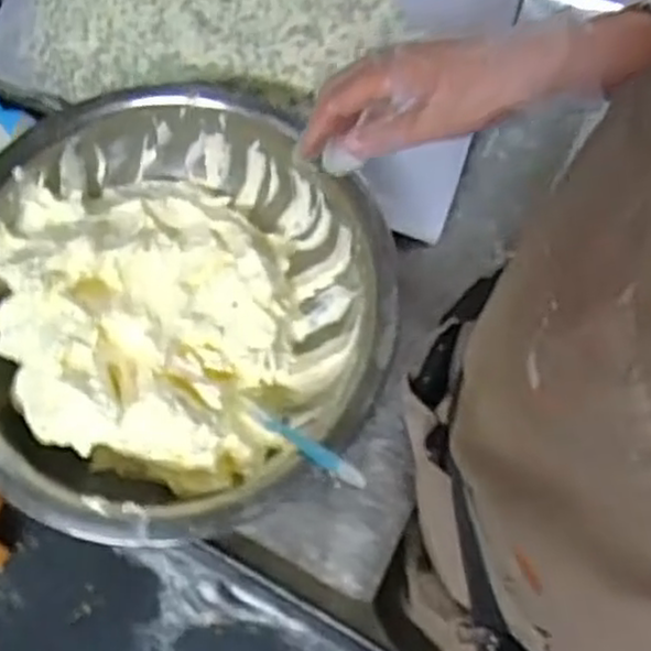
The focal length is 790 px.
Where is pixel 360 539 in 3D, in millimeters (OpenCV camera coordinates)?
(23, 165, 673)

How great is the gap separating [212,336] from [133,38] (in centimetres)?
37.1

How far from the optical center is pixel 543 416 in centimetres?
35.0

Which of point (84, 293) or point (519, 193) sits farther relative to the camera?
point (519, 193)

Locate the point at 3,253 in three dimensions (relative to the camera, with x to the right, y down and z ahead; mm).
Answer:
(-284, -61, 664)

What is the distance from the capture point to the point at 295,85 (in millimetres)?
812

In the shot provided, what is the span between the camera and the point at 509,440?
15.38 inches

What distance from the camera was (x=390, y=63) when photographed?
18.93 inches

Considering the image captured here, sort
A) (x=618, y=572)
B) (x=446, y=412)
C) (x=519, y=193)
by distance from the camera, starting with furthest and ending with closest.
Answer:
1. (x=519, y=193)
2. (x=446, y=412)
3. (x=618, y=572)

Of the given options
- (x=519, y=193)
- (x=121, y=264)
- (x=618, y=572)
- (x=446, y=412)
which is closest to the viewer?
(x=618, y=572)

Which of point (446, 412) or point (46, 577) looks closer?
point (446, 412)

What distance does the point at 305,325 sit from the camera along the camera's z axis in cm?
72.8

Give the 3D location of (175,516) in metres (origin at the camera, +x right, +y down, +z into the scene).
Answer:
(-0.108, 0.131, 0.574)

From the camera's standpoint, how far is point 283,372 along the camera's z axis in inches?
27.32

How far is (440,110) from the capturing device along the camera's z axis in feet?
1.56

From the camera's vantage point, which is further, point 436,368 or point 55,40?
point 55,40

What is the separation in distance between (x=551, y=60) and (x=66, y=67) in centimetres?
55.7

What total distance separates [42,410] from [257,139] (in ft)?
0.98

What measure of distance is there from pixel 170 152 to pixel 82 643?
0.42 m

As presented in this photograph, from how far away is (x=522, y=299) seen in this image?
40.7 cm

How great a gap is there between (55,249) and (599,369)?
46.2cm

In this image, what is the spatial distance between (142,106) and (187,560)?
0.39 meters

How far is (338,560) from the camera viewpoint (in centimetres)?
66.9
